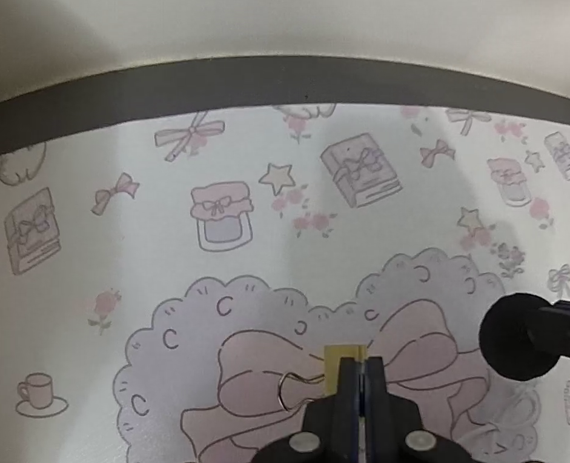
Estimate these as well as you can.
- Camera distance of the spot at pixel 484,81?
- 0.238m
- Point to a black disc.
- 516,334
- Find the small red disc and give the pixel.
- This image doesn't seem to have a small red disc in it.
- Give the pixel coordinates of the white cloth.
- 107,257
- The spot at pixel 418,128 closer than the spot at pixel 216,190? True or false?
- False
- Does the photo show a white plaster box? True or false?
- False
